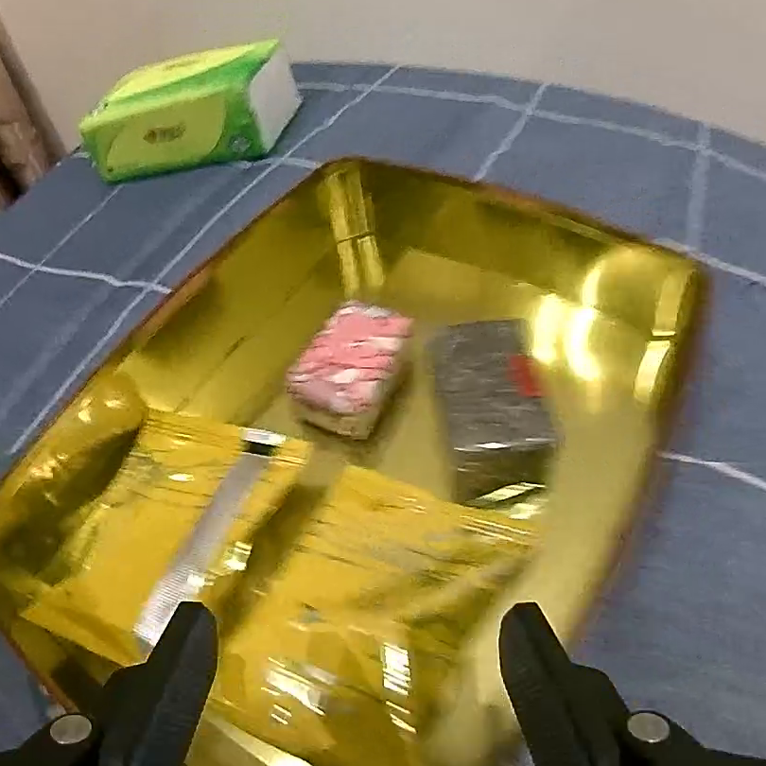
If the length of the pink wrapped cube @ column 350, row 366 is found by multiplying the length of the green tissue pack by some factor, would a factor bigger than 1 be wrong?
yes
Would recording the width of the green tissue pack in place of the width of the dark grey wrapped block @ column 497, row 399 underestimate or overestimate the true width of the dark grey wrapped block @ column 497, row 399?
overestimate
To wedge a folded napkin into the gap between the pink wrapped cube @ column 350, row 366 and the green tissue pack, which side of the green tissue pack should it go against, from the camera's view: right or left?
right
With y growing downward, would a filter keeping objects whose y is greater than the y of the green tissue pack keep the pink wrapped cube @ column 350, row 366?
yes
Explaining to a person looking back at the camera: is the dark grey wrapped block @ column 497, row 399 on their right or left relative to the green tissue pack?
left
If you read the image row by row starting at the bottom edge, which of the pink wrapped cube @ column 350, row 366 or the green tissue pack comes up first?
the pink wrapped cube
